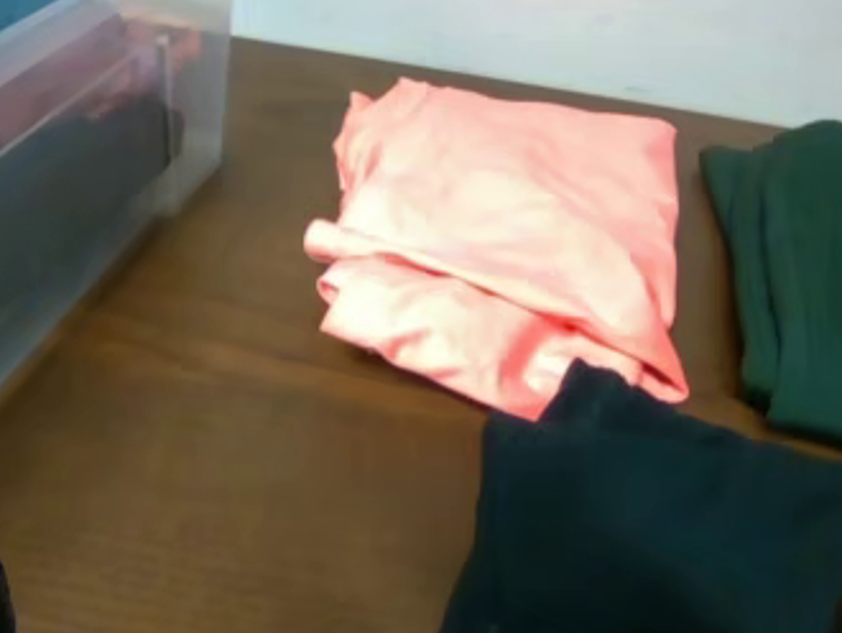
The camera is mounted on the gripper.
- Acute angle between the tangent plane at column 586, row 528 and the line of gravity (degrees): 85
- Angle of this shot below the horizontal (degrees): 39
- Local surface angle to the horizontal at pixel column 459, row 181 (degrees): 6
